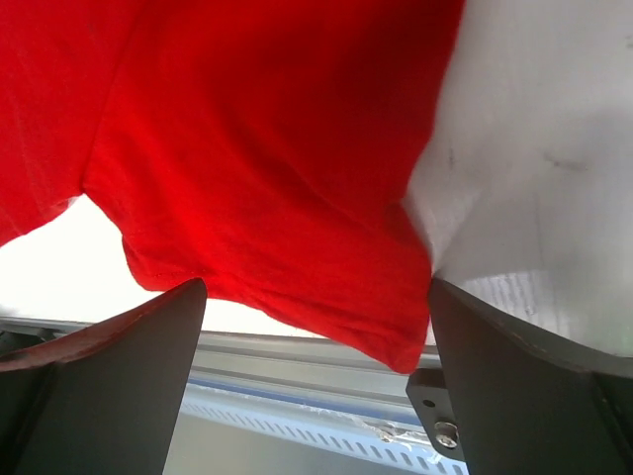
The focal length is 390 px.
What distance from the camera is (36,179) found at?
0.21 m

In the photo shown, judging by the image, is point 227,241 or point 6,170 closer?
point 227,241

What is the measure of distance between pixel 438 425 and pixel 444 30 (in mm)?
187

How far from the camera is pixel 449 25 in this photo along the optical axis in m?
0.09

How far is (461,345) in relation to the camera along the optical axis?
11.9 centimetres

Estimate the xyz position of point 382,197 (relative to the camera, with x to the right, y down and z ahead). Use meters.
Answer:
(0.021, -0.015, 0.127)

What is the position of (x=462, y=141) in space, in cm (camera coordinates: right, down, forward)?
(4.0, -2.8, 10.6)

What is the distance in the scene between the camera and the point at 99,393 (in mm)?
79

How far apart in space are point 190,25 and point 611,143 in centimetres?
11.8

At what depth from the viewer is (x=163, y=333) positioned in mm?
110

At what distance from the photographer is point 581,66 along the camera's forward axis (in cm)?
8.4

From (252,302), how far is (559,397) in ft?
0.48

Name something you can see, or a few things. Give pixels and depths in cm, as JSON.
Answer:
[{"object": "rail", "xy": [297, 361], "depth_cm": 22.6}]

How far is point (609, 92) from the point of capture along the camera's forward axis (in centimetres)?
8.5

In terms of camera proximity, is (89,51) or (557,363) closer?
(557,363)

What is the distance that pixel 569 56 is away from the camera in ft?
0.28

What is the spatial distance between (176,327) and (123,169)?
92 mm

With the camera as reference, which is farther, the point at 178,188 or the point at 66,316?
the point at 66,316
